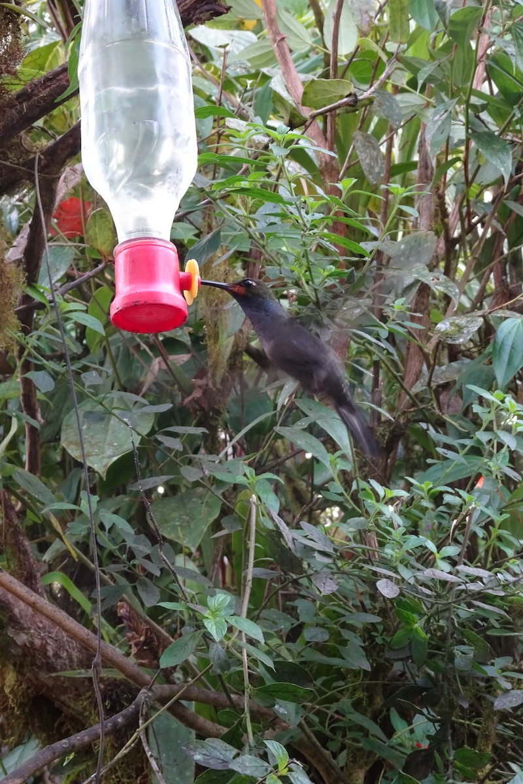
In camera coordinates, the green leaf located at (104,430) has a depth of 28 inches.
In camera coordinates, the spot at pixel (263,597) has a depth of 29 inches.
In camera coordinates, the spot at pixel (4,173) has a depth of 27 inches.
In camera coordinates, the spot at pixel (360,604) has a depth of 27 inches.
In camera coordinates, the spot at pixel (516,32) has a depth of 29 inches.
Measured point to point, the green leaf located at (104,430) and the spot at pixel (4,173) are 7 inches apart.
